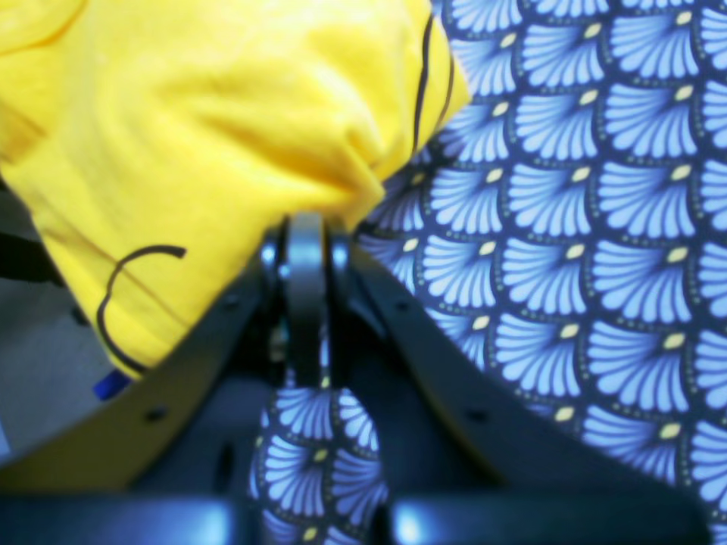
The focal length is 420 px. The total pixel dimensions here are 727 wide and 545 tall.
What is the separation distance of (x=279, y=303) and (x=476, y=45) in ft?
0.451

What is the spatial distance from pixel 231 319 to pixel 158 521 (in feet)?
0.145

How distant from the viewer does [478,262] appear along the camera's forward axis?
15.8 centimetres

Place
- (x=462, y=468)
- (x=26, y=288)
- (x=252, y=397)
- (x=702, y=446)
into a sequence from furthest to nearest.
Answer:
1. (x=26, y=288)
2. (x=702, y=446)
3. (x=252, y=397)
4. (x=462, y=468)

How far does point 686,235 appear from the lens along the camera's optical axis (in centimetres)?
14.4

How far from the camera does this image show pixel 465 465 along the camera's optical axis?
0.181 feet

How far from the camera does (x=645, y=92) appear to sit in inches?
6.01

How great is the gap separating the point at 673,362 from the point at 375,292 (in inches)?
4.35

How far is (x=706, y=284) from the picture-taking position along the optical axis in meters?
0.141

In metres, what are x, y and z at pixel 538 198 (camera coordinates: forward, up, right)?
(0.156, 0.026, 0.062)

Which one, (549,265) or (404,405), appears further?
(549,265)

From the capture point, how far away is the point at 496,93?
0.164 meters

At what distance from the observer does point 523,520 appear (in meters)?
0.040

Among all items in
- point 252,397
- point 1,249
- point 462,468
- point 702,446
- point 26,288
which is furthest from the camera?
point 26,288

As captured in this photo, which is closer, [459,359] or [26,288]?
[459,359]

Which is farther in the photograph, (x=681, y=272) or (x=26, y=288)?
(x=26, y=288)

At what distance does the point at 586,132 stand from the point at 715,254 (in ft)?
0.183

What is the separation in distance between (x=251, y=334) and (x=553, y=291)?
11.3 centimetres

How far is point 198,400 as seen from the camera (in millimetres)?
59

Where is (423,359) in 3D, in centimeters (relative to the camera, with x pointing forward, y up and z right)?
(7.0, -1.5, 1.0)

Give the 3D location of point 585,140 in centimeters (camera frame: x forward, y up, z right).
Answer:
(15.5, 4.7, 7.7)

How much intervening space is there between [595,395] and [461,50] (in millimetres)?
136

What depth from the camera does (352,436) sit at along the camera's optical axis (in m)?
0.160
